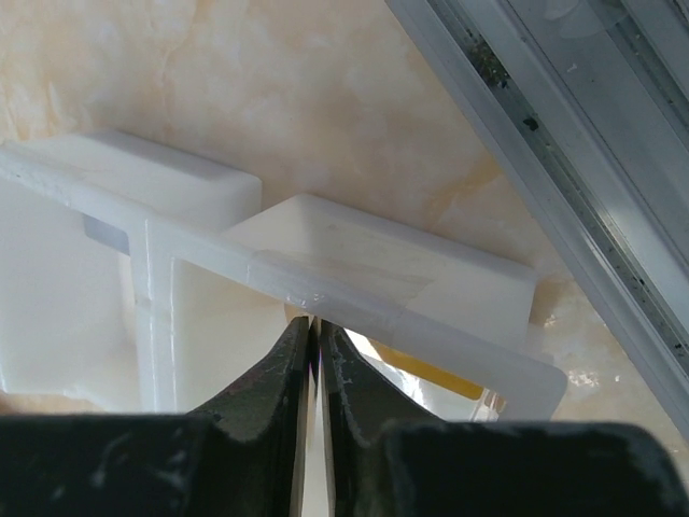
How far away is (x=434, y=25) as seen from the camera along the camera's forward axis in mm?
164

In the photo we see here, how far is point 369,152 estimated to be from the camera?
0.609 ft

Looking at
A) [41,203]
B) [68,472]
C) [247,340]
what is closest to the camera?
[68,472]

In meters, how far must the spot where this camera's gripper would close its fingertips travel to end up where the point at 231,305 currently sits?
0.044

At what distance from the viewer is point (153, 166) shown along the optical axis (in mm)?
199

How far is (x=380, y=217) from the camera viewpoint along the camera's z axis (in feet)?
0.635

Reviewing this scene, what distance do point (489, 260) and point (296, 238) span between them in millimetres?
73

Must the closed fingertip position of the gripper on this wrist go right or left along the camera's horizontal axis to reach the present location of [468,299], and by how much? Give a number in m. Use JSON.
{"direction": "right", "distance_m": 0.046}

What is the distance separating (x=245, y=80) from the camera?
0.197 m

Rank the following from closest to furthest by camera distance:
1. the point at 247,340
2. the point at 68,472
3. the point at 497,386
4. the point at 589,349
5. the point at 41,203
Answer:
the point at 68,472, the point at 497,386, the point at 589,349, the point at 247,340, the point at 41,203

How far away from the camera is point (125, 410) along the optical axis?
0.868 ft

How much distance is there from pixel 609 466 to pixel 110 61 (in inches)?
10.30

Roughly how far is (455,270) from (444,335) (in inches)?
2.19

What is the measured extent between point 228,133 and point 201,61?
3.2 cm

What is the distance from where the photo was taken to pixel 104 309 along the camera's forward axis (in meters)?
0.286

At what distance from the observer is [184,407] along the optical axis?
17.6cm

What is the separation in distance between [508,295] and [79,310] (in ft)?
0.791

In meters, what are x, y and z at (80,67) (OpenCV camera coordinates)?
(-0.138, -0.100, 0.237)

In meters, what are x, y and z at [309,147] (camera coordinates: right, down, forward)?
(-0.015, -0.047, 0.197)

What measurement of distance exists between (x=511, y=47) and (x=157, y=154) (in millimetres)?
158

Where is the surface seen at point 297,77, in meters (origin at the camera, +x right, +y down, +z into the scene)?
(-0.019, -0.073, 0.187)

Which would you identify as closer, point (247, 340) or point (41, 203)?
point (247, 340)

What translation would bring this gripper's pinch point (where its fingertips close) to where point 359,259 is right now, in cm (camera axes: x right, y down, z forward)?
(1.4, -2.1, 0.3)

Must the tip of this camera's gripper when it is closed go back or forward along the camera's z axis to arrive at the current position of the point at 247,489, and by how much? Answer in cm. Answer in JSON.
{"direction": "back", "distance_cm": 10.0}

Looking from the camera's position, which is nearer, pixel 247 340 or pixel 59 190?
pixel 59 190

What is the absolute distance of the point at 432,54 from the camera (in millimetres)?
164

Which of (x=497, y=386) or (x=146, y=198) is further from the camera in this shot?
(x=146, y=198)
